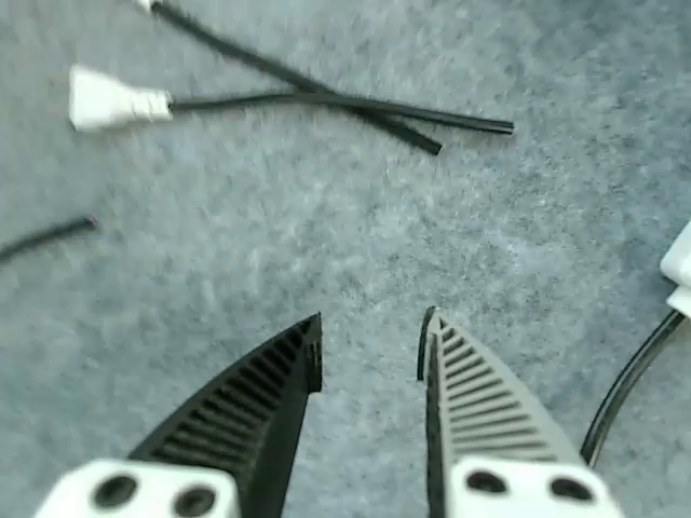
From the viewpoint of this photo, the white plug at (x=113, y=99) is 20.3 cm away.
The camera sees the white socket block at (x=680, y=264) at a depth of 15.0 cm.
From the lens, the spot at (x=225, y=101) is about 19.2 cm away.
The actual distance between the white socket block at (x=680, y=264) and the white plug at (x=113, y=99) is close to 21.7 cm.
